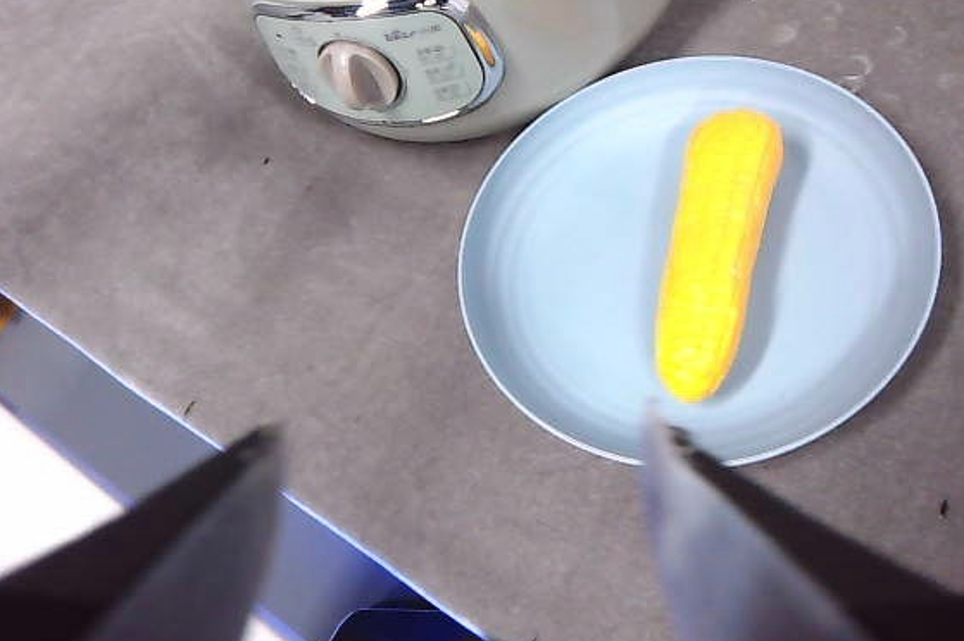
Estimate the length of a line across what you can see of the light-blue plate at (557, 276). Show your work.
Physical span ≈ 20.0 cm
Edges: (459, 256), (942, 264)
Apparent span = √((942 - 459)² + (264 - 256)²) = 483 px
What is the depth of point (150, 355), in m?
0.435
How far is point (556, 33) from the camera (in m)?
0.359
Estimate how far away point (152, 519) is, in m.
0.093
